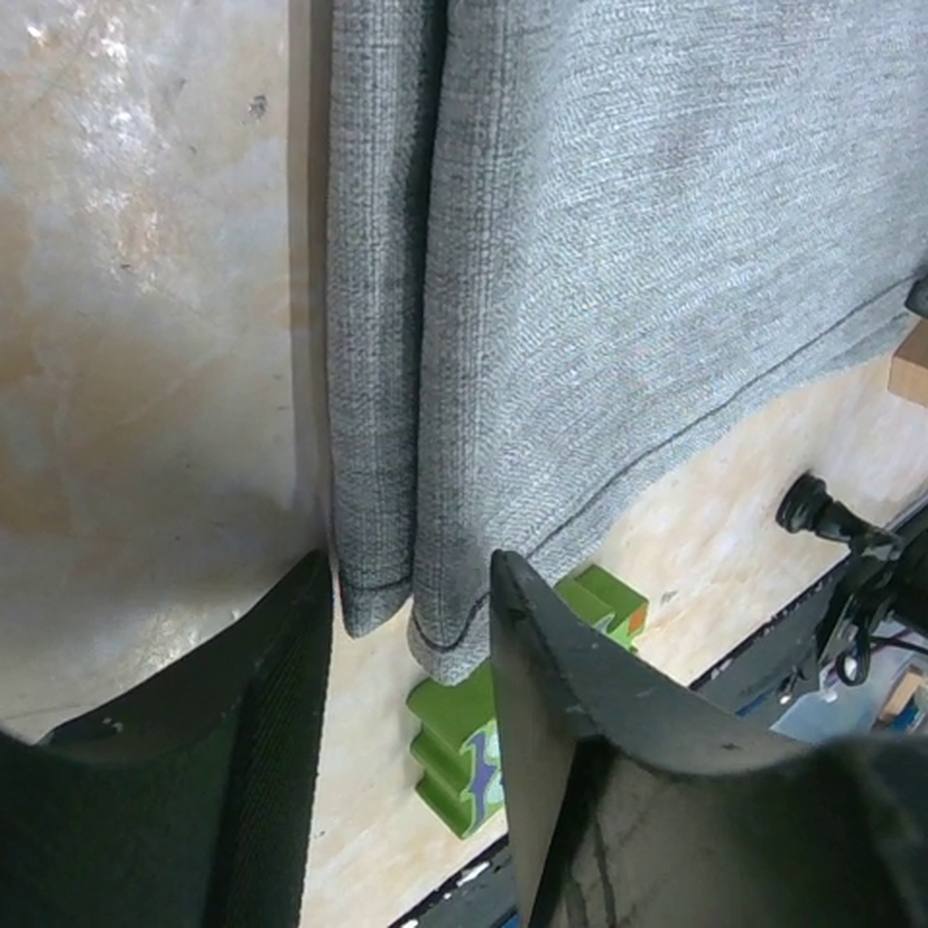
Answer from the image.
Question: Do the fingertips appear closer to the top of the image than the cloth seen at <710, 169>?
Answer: No

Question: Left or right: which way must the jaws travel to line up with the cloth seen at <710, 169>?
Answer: Right

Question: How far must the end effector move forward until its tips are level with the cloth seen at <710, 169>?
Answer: 7.4 centimetres

